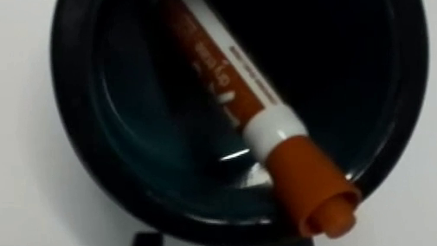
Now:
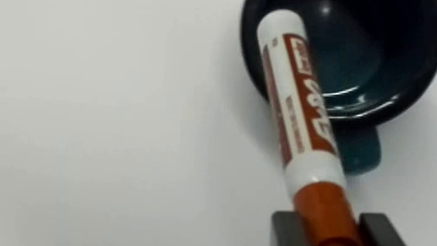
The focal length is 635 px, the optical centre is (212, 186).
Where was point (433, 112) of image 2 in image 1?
hidden
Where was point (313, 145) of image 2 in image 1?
moved
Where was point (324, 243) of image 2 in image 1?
on the gripper
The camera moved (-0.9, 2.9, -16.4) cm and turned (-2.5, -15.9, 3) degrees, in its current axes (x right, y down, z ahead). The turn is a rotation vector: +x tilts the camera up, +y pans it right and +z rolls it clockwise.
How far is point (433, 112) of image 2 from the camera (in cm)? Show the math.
In image 1: hidden, so can't triangulate
Depth by eye ≈ 41.3 cm
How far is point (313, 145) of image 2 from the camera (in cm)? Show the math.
In image 1: it moved, so can't triangulate
Depth by eye ≈ 19.4 cm
